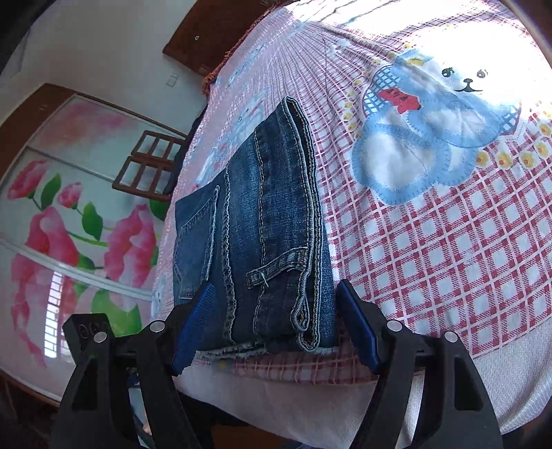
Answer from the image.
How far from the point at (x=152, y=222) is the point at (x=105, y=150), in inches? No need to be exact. Approximately 33 in.
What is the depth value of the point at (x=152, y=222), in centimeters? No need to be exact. Approximately 146 cm.
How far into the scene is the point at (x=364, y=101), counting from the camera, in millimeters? Approximately 137 mm.
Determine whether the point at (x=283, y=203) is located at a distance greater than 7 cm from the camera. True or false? True.
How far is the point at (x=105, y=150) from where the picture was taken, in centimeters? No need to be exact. Approximately 131 cm.
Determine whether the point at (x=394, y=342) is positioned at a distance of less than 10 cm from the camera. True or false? True.
